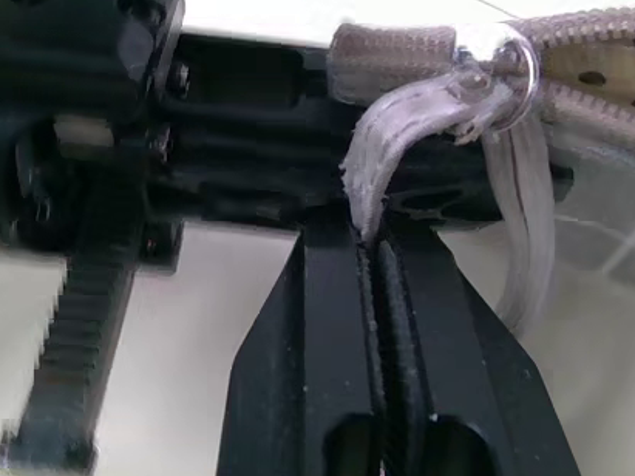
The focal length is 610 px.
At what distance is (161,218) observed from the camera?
0.102m

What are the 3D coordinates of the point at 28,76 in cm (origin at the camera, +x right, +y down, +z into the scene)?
(-3.9, -2.2, 7.9)

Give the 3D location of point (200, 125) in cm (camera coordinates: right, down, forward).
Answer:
(-1.8, -1.8, 9.5)

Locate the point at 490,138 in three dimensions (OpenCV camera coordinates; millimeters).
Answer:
(24, -14, 85)

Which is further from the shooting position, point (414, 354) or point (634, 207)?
point (634, 207)

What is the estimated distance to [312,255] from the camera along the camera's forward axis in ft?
0.246

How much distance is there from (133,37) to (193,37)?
0.017 m

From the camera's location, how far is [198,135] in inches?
3.75

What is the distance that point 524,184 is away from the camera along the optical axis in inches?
3.43

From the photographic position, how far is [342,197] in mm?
92

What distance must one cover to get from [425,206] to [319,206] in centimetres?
1.6

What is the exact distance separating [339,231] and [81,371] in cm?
4.0

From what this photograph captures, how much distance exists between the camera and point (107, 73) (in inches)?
3.18

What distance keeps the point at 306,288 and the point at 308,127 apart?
3.1 centimetres

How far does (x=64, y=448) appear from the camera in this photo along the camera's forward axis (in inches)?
3.09

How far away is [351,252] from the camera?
75mm

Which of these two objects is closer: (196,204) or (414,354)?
(414,354)

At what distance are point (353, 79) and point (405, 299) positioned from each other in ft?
0.120

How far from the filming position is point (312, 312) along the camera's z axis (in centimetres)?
6.8

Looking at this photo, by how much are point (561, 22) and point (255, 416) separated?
0.062 meters
